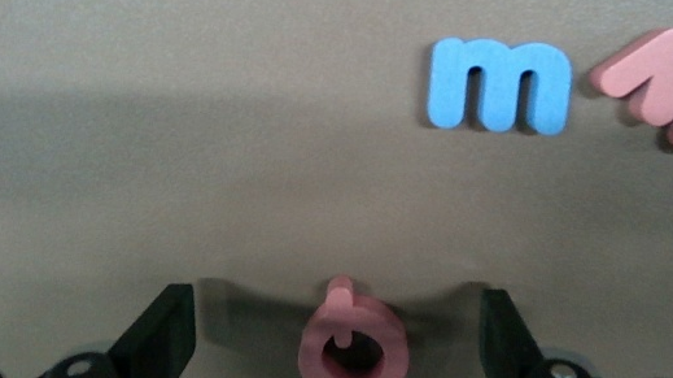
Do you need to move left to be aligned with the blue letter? no
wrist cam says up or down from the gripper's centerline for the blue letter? up
